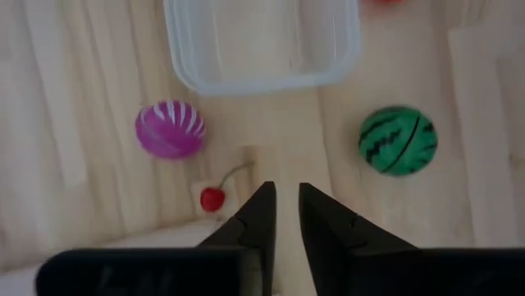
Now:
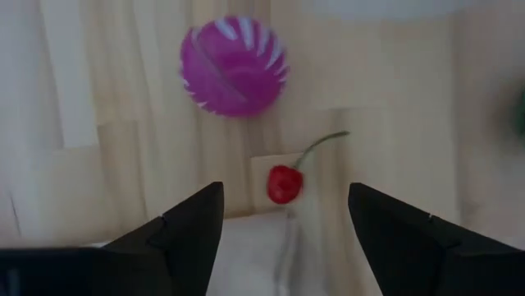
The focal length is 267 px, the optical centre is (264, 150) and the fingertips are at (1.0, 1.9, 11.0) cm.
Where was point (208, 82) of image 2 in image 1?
[154, 143]
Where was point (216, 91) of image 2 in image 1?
[160, 147]
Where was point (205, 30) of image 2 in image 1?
[148, 113]
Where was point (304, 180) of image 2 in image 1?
[226, 195]
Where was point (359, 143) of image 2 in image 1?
[262, 168]
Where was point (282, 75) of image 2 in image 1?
[201, 131]
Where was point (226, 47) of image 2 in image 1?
[161, 123]
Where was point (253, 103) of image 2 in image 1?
[185, 151]
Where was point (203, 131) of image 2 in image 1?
[158, 169]
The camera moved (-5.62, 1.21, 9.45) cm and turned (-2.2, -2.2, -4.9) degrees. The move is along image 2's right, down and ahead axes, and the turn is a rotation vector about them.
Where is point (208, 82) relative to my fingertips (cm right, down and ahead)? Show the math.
In image 1: (154, 143)
Lens distortion: small
Without the rotation = (154, 143) rotated by (2.2, 2.2, 4.9) degrees = (167, 124)
Parallax in y = 124 - 82 = 42 px
Pixels from centre = 124 - 150 = -26 px
Depth = (focal length * move down - pixels from centre * move ahead) / parallax = (267 * 1.21 - (-26) * 9.45) / 42 = (323.07 - (-245.7)) / 42 = 568.77 / 42 = 13.5 cm
Right of the camera = (x - centre x) * depth / focal length = (208 - 264) * 13.5 / 267 = -2.8 cm
Down from the camera = (y - centre y) * depth / focal length = (82 - 150) * 13.5 / 267 = -3.4 cm
Offset = (right, down, depth) - fingertips = (-2.8, -3.4, 13.5) - (1.0, 1.9, 11.0) = (-3.8, -5.3, 2.5) cm
If I closed now, would that point be between the fingertips? no
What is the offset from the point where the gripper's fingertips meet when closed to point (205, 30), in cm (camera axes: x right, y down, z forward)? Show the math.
In image 1: (148, 113)
Lens distortion: small
Without the rotation = (148, 113) rotated by (2.2, 2.2, 4.9) degrees = (163, 94)
Parallax in y = 94 - 30 = 64 px
Pixels from centre = 94 - 150 = -56 px
Depth = (focal length * move down - pixels from centre * move ahead) / parallax = (267 * 1.21 - (-56) * 9.45) / 64 = (323.07 - (-529.2)) / 64 = 852.27 / 64 = 13.3 cm
Right of the camera = (x - centre x) * depth / focal length = (205 - 264) * 13.3 / 267 = -2.9 cm
Down from the camera = (y - centre y) * depth / focal length = (30 - 150) * 13.3 / 267 = -6.0 cm
Offset = (right, down, depth) - fingertips = (-2.9, -6.0, 13.3) - (1.0, 1.9, 11.0) = (-3.9, -7.9, 2.3) cm
If I closed now, would that point be between the fingertips? no
